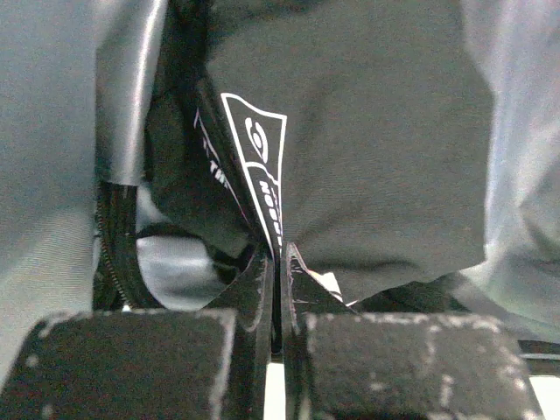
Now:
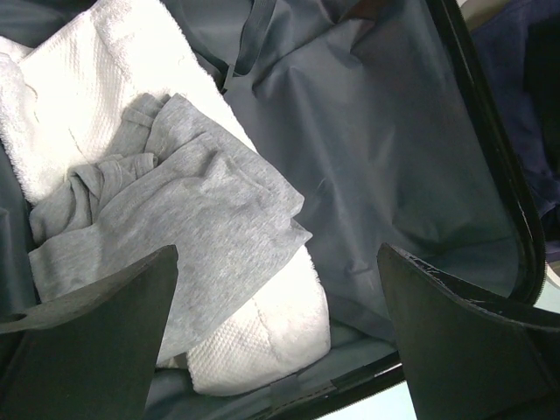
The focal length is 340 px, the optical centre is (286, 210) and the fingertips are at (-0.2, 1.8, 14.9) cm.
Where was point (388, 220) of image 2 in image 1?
[517, 203]
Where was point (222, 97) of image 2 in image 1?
out of view
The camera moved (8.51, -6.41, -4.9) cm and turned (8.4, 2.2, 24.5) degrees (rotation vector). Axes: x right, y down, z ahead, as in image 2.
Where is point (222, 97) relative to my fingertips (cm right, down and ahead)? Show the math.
Same point in image 1: out of view, so can't triangulate
Estimated depth ≈ 33.3 cm
Right of the camera ≈ -6.4 cm
Down from the camera ≈ -11.2 cm
Offset = (right, down, depth) − fingertips = (-6.4, -11.2, 33.3) − (-0.2, 1.8, 14.9) = (-6.2, -13.0, 18.4) cm
Between the fingers? no
